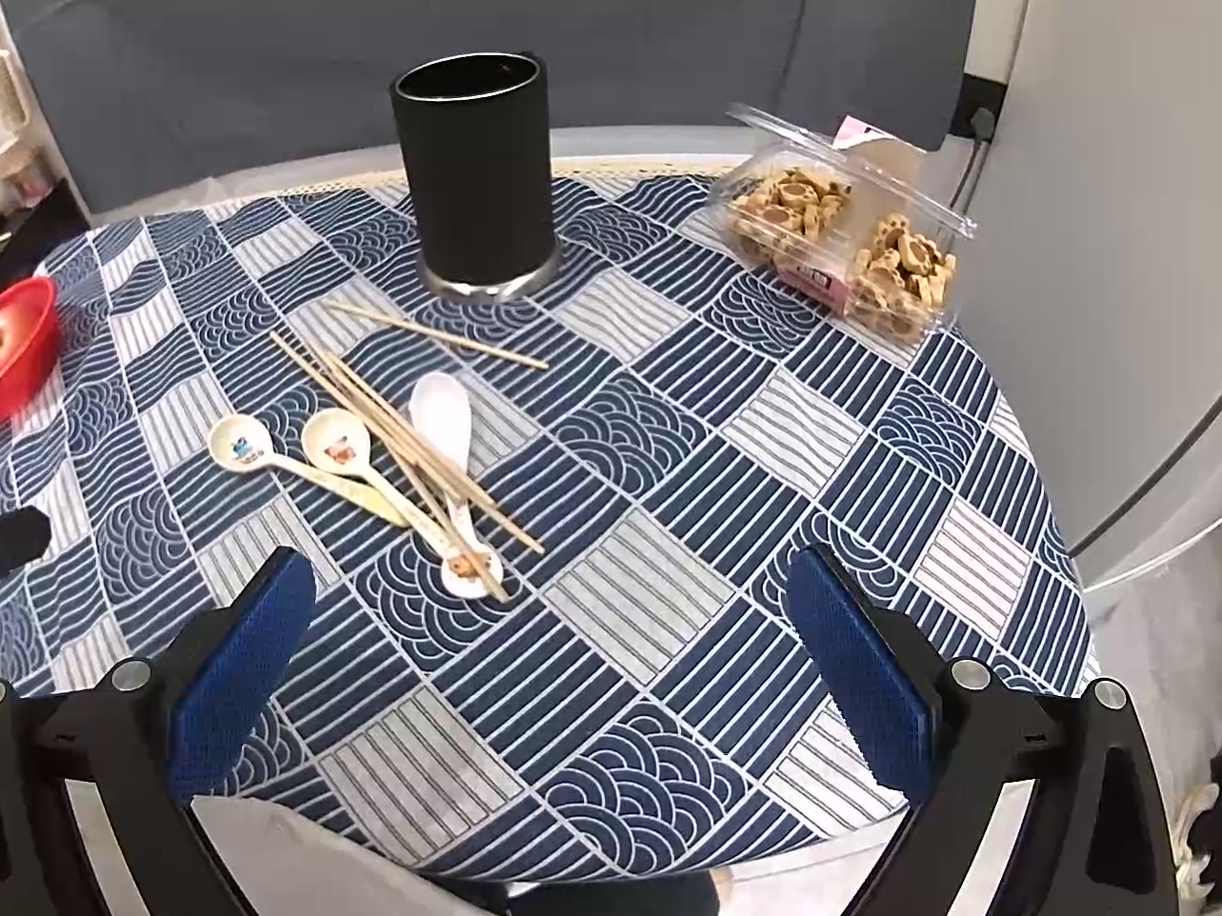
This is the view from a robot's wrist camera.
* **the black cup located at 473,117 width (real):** 9.7 cm.
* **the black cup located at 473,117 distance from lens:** 32.8 cm.
